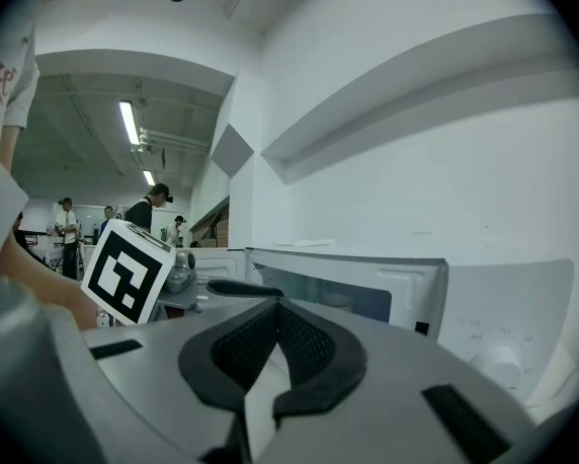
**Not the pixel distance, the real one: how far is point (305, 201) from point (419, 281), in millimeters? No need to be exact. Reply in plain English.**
Close to 622 millimeters.

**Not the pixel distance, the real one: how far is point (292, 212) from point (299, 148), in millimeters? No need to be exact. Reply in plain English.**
Close to 324 millimeters.

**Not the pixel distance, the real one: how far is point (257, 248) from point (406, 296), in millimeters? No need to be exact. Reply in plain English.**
Close to 265 millimeters.

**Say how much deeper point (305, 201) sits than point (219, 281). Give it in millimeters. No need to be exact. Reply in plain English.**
That's about 533 millimeters.

